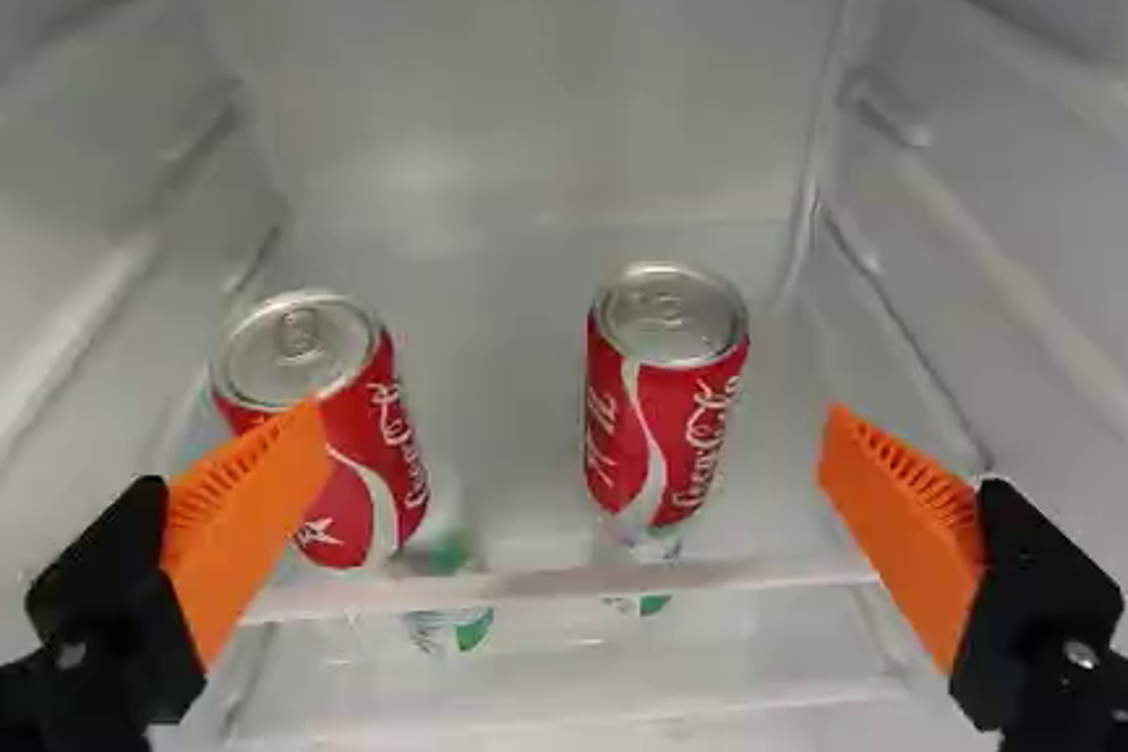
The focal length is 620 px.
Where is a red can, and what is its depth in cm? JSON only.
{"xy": [304, 345], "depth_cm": 20.6}
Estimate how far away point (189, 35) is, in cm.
32.6
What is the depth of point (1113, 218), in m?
0.221
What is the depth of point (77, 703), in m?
0.091
